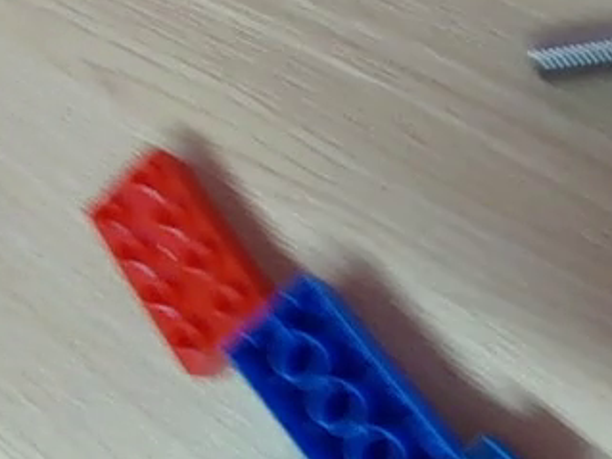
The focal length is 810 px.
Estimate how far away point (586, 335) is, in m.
0.211
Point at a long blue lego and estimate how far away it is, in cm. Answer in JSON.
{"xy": [373, 440], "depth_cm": 20.2}
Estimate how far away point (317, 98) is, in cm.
24.7
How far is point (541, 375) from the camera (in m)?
0.212
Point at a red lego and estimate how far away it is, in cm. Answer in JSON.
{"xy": [175, 250], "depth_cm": 22.8}
